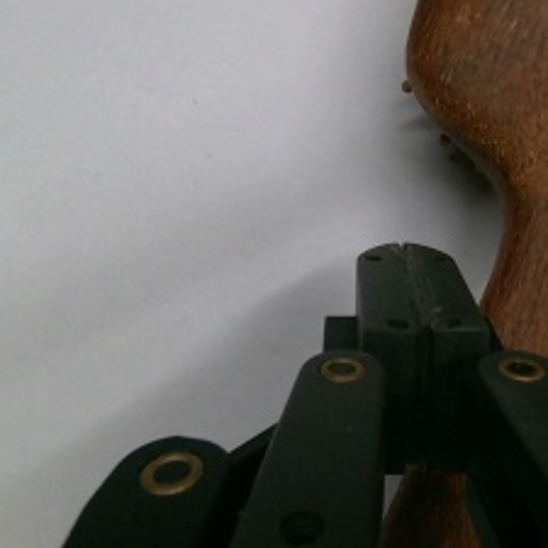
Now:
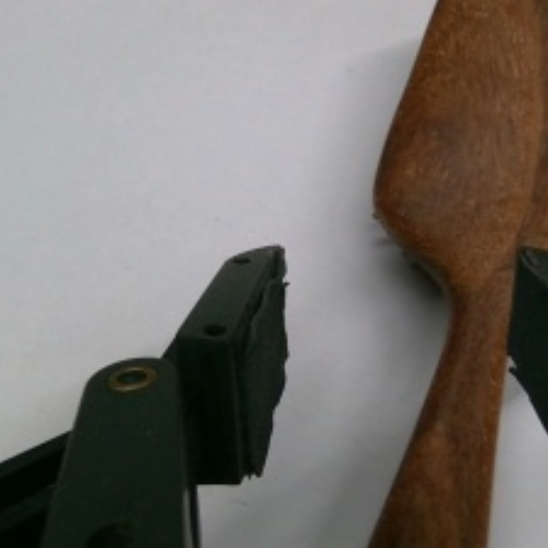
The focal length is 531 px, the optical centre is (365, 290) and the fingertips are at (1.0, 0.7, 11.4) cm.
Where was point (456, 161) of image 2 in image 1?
[530, 4]
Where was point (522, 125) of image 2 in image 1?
out of view
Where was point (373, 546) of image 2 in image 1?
[392, 526]
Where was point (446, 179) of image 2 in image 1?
[514, 30]
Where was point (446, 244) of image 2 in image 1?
[509, 126]
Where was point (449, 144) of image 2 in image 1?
out of view
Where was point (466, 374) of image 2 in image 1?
[526, 308]
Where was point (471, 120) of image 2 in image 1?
out of view
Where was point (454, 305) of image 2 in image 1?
[511, 212]
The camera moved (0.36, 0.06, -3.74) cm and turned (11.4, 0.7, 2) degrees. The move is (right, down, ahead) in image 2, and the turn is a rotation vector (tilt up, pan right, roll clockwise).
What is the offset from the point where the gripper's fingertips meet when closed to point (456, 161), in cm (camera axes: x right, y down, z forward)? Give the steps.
Same point in image 1: (530, 4)
Lens distortion: small
With the camera's turn undone = (530, 4) rotated by (-11.4, -0.7, -2) degrees = (502, 124)
Parallax in x = 502 − 456 = 46 px
Pixels from centre = 502 − 365 = 137 px
Depth = (focal length × move right − pixels from centre × move ahead) / parallax = (531 × 0.36 − 137 × (-3.74)) / 46 = (191.16 − (-512.38)) / 46 = 703.54 / 46 = 15.3 cm
Right of the camera = (x − centre x) × depth / focal length = (456 − 365) × 15.3 / 531 = 2.6 cm
Down from the camera = (y − centre y) × depth / focal length = (161 − 290) × 15.3 / 531 = -3.7 cm
From the fingertips = (right, down, depth) − fingertips = (2.6, -3.7, 15.3) − (1.0, 0.7, 11.4) = (1.6, -4.4, 3.9) cm
Is that point where the fingertips would close? no
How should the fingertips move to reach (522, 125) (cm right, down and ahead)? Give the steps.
Same point in image 1: out of view, so can't triangulate
Estimated depth ≈ 15.5 cm
Right of the camera = (x − centre x) × depth / focal length = (522 − 365) × 15.5 / 531 = 4.6 cm
Down from the camera = (y − centre y) × depth / focal length = (125 − 290) × 15.5 / 531 = -4.8 cm
From the fingertips = (right, down, depth) − fingertips = (4.6, -4.8, 15.5) − (1.0, 0.7, 11.4) = (3.6, -5.5, 4.1) cm
Is that point where the fingertips would close? no
